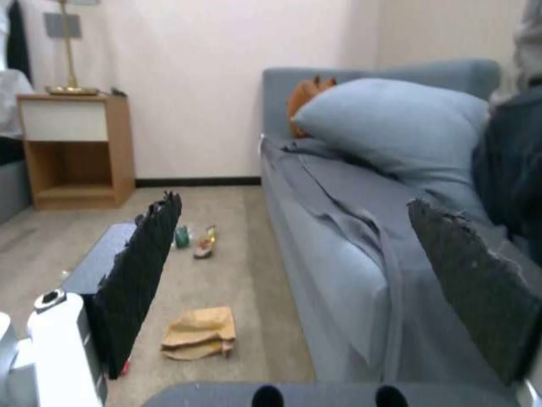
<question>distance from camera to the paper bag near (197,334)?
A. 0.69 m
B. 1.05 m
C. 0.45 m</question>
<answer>A</answer>
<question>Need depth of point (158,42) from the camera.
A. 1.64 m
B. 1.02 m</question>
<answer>A</answer>
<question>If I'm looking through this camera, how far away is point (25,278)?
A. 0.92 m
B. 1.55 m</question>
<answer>A</answer>
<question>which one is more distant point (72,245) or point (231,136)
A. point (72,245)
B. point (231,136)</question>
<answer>B</answer>
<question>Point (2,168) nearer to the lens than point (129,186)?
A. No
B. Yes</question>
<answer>B</answer>
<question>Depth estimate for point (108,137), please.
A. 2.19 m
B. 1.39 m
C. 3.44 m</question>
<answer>B</answer>
